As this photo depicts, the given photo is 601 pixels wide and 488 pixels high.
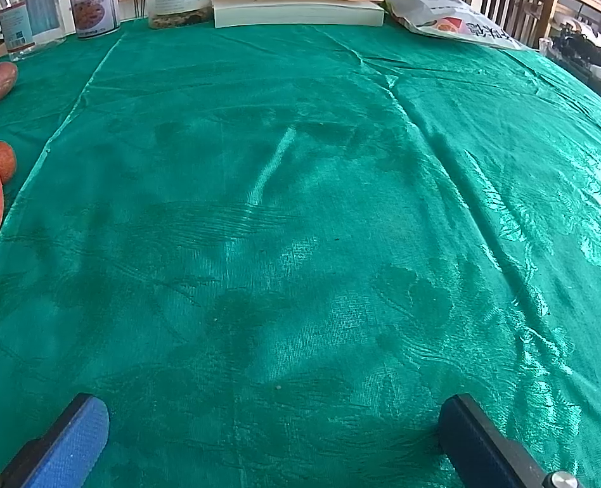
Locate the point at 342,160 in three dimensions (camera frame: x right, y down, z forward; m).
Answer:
(0.020, -0.040, 0.184)

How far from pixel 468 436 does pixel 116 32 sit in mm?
497

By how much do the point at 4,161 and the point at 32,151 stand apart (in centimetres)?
3.3

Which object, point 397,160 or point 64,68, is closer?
point 397,160

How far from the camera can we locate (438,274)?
5.40 inches

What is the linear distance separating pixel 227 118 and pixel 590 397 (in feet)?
0.715

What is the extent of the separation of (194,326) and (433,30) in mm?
381

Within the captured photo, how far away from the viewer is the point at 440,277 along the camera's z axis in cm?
13.6

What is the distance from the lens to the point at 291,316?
121 mm

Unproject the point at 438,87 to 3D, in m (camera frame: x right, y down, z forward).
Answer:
(0.106, -0.120, 0.268)

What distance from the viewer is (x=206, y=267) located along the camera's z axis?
13.3 centimetres

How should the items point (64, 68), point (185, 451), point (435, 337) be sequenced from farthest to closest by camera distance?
1. point (64, 68)
2. point (435, 337)
3. point (185, 451)

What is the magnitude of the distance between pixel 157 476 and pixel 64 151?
0.183 metres

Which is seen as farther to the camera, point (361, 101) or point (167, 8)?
point (167, 8)

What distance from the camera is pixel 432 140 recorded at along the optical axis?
0.677 ft

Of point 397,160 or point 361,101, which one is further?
point 361,101

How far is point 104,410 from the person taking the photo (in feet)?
0.294

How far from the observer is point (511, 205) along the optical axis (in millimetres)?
171

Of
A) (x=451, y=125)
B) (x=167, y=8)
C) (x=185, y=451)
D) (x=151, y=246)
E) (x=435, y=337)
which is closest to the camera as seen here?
(x=185, y=451)

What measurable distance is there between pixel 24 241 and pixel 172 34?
306 millimetres

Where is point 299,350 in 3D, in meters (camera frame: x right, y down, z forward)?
(0.000, 0.032, 0.113)

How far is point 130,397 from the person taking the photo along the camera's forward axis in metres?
0.097

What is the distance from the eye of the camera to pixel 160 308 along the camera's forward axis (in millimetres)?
120
